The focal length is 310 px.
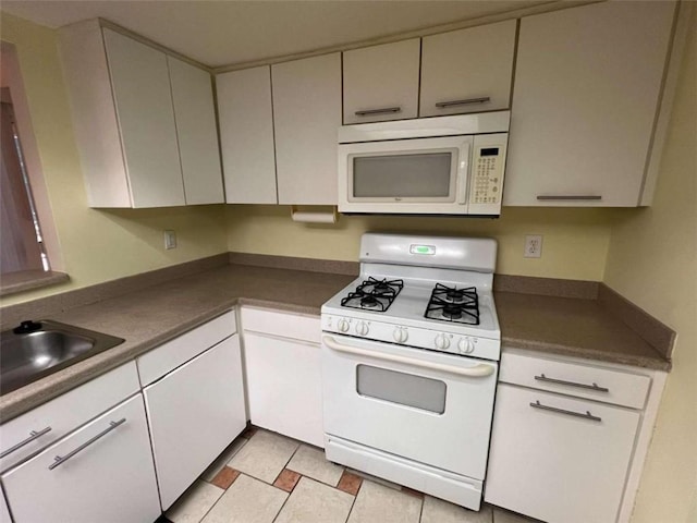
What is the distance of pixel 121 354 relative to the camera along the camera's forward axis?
1.07 meters

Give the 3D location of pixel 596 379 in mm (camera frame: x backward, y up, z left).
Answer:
(-1105, -420, -880)

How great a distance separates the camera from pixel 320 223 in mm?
2051

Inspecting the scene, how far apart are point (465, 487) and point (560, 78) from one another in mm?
1721

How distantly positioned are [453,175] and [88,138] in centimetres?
163

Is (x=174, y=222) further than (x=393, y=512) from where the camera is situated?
Yes

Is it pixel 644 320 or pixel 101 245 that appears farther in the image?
pixel 101 245

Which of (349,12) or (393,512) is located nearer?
(349,12)

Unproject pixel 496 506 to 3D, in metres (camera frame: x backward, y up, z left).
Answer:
(-1.44, -1.13, -0.68)

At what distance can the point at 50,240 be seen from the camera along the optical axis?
4.65 feet

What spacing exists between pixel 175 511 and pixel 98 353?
0.93 metres

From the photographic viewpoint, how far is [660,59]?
1074mm

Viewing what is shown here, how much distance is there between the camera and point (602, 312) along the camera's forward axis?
1413mm

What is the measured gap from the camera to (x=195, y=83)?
65.3 inches

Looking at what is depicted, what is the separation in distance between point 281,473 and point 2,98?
7.59 feet

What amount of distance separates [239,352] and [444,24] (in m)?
1.82

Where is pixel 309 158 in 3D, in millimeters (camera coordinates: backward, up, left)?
(-1645, 544, 204)

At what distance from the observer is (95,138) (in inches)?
54.7

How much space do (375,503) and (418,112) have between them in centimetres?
183

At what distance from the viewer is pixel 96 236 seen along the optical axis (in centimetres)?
154

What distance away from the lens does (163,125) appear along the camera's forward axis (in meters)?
1.51

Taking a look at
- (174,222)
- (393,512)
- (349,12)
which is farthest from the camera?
(174,222)

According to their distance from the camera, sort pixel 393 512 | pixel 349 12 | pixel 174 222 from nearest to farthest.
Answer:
pixel 349 12, pixel 393 512, pixel 174 222
